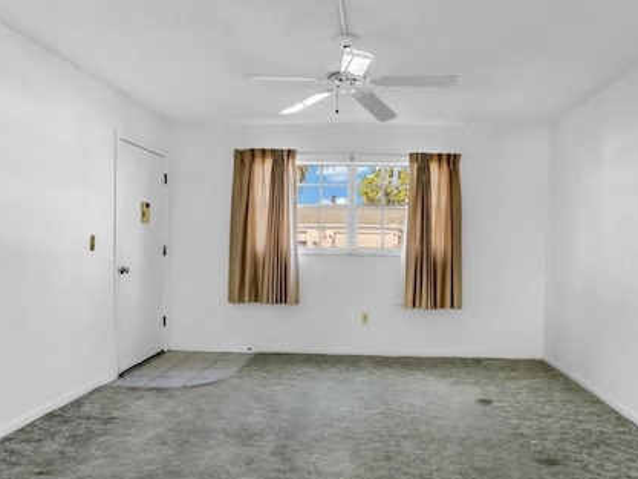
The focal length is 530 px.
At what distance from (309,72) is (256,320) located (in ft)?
8.93

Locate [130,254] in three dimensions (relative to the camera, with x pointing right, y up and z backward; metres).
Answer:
(-1.63, -0.14, -4.74)

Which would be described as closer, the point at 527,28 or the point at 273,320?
the point at 527,28

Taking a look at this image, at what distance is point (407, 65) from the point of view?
3542 mm

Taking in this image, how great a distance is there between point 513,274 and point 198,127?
3565mm

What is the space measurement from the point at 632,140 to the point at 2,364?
4.20 m

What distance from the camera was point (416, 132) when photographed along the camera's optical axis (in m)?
5.38

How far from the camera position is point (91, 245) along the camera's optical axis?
13.4 ft

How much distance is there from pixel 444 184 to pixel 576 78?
1.73 metres

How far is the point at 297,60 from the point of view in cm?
351

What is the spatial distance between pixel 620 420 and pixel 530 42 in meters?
2.49

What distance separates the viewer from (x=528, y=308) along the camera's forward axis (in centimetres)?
528

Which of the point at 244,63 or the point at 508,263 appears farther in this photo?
the point at 508,263

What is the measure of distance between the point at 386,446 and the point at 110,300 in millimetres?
2588

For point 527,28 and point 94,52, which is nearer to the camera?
point 527,28

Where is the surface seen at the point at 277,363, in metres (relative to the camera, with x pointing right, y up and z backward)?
(-0.38, -1.17, -5.02)

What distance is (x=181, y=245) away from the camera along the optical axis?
220 inches

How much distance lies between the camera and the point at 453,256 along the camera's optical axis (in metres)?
5.20

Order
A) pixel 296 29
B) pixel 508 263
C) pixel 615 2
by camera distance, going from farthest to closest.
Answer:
pixel 508 263 → pixel 296 29 → pixel 615 2

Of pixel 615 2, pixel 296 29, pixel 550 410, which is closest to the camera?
pixel 615 2

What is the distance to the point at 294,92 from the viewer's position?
4254 millimetres

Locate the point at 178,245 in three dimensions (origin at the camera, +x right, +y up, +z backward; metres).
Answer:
(-1.44, -0.07, -5.58)

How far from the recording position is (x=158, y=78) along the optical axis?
13.3 ft
